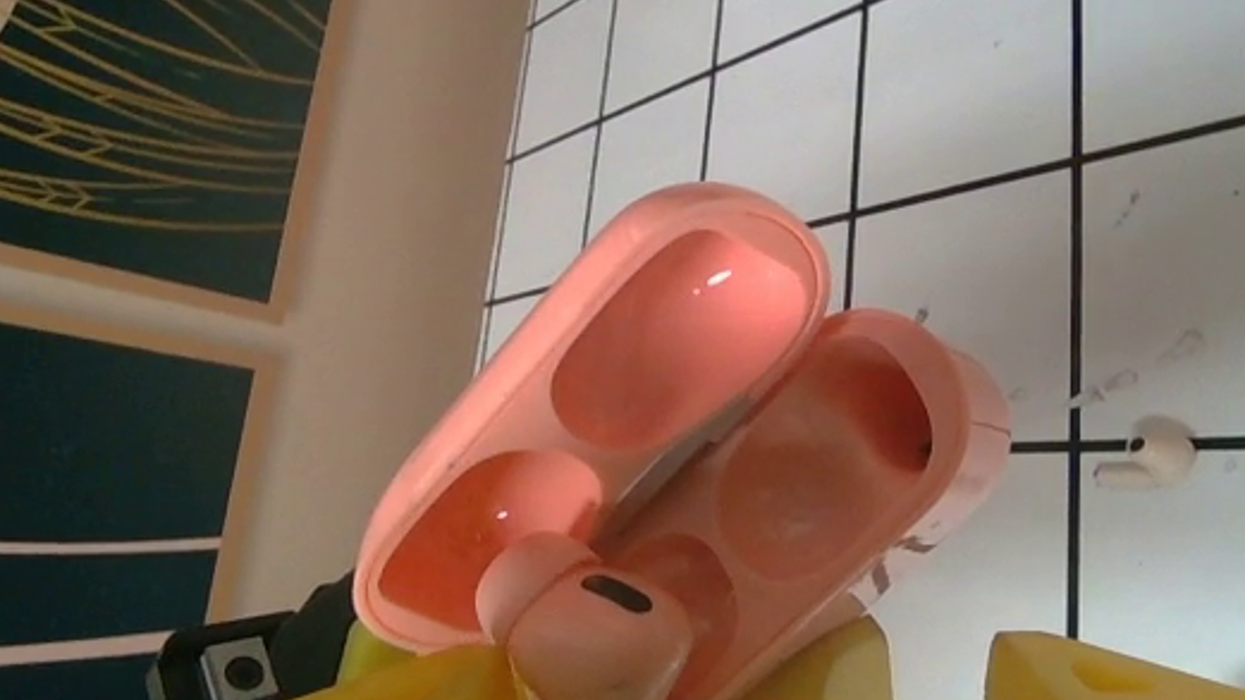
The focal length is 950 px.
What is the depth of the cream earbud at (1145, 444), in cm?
28.5
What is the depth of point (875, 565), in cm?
9.9
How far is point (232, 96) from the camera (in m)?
0.600
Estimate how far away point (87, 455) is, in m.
0.527
